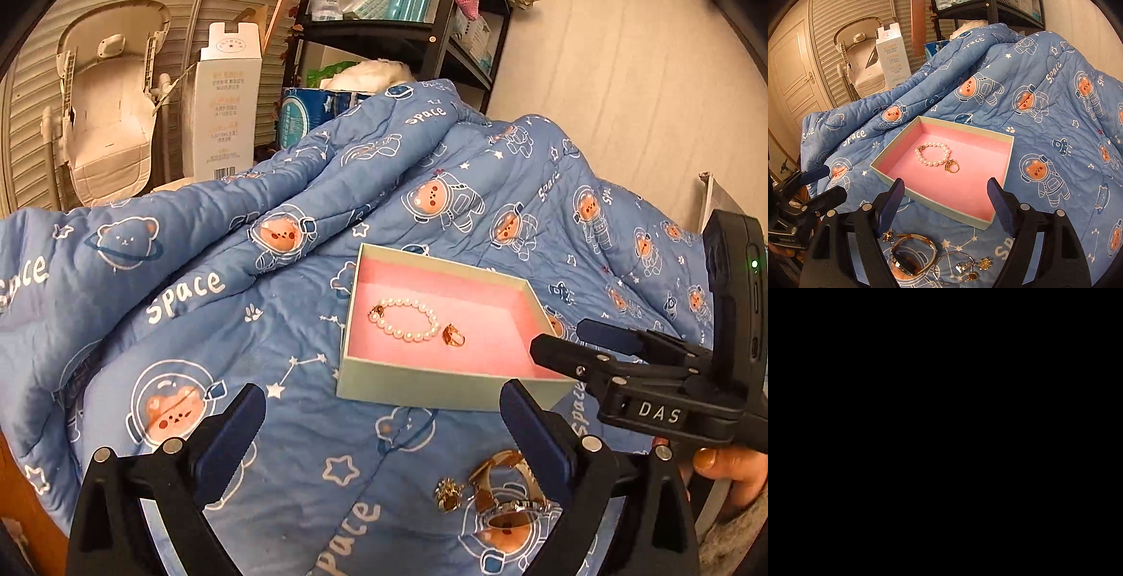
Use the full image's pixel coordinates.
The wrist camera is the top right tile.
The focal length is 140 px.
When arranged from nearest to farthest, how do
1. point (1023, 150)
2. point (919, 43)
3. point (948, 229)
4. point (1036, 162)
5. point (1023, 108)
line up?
point (948, 229) < point (1036, 162) < point (1023, 150) < point (1023, 108) < point (919, 43)

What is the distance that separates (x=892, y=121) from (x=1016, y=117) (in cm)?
30.6

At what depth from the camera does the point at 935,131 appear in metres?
0.295

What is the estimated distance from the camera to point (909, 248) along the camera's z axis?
0.142 meters

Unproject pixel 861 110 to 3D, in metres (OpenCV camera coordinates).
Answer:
(-0.210, -0.083, 0.290)

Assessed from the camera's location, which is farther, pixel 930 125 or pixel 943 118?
pixel 943 118

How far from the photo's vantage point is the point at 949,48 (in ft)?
1.183

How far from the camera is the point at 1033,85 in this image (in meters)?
0.249

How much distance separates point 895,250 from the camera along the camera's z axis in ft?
0.445

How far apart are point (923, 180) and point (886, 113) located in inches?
7.82

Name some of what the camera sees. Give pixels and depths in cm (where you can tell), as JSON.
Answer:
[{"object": "watch", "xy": [907, 260]}, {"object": "gold ring", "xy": [952, 167]}, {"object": "pearl bracelet", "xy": [932, 154]}, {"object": "pale green box", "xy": [943, 207], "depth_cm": 14.6}, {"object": "silver ring", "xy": [962, 265]}, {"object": "tall white carton", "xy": [892, 57], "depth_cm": 44.7}]

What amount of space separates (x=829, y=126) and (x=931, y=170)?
274mm

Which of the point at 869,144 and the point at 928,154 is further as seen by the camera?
the point at 869,144

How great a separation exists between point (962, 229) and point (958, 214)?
43mm

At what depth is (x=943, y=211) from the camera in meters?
0.159

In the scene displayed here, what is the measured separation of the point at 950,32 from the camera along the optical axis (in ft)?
4.362

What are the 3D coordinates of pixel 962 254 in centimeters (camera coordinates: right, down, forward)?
(2.2, 14.5, 13.3)

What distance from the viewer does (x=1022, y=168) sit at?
21.6 cm
